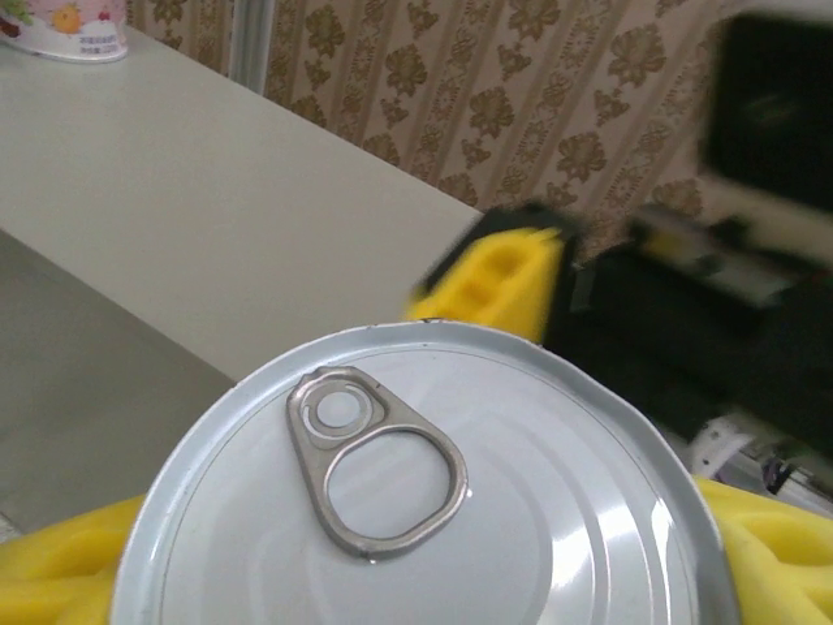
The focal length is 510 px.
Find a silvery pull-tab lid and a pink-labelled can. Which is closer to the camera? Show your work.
Silvery pull-tab lid: at (322, 443), depth ≈ 7.3 cm
Pink-labelled can: at (82, 31), depth ≈ 30.0 cm
Depths: 7.3 < 30.0
Answer: silvery pull-tab lid
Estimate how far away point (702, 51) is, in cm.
58.5
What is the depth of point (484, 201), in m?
0.783
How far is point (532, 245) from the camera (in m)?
0.136
